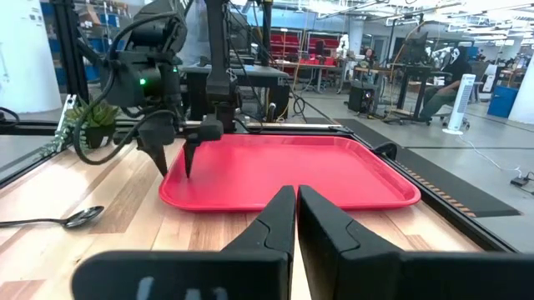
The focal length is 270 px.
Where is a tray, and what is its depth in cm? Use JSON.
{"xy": [247, 163], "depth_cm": 59.3}
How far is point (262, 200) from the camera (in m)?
0.458
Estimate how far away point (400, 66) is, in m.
4.379
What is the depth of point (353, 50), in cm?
509.1
